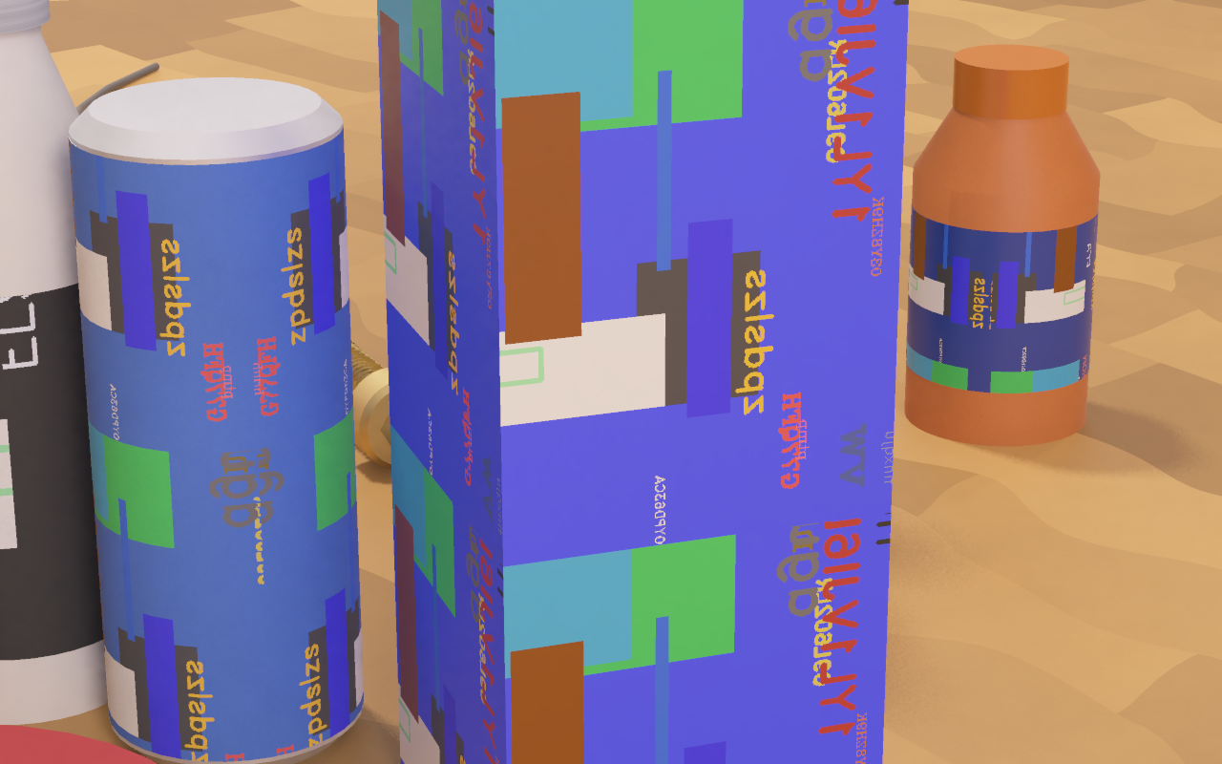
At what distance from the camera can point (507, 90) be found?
43.8 centimetres

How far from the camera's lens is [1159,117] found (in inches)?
42.11

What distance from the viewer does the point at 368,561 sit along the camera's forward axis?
2.187 feet

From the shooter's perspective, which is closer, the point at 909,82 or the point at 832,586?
the point at 832,586

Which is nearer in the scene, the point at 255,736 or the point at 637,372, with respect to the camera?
the point at 637,372

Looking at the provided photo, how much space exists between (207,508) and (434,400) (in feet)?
0.222

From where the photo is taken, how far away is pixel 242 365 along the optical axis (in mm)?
531

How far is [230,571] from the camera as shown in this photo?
0.545 metres

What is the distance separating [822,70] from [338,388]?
0.139 m

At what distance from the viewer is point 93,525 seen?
580 mm

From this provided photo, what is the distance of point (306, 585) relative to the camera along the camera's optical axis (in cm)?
55.3

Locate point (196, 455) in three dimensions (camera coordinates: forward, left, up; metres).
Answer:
(0.536, 0.080, -0.014)

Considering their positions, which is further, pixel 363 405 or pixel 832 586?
pixel 363 405

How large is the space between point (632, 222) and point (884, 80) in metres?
0.049

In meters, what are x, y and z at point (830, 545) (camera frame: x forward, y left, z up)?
(0.485, -0.038, -0.029)

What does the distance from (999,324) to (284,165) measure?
262 millimetres

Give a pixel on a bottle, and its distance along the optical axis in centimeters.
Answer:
[1002, 257], 72.0 centimeters

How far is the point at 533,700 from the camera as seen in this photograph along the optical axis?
475mm
